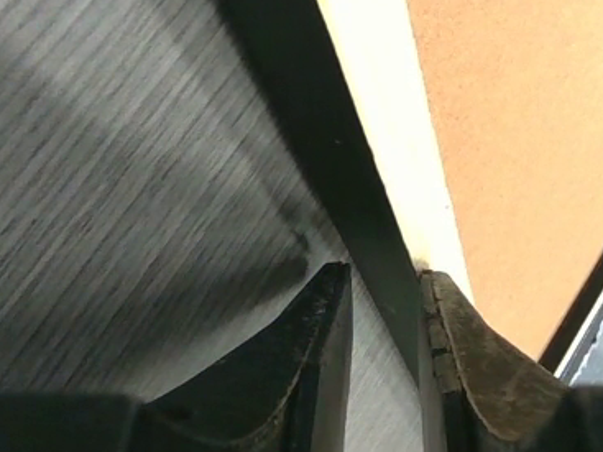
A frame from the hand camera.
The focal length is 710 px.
Need to know if point 153,229 is further from the camera than point 521,23. True or false?
Answer: false
Is the gap between the camera and point 294,375 smaller than 4.6 cm? True or false?
Answer: false
Quick one: how much further out is point 137,383 than point 64,32 in centimeters? Reply in plain English.
Answer: Relative to point 64,32, point 137,383 is further back by 3.9 cm.
Tell me the distance from the camera to point 171,262. Answer in centimeters. Reply in plain English.
Answer: Point 171,262 is at a depth of 11.6 cm.
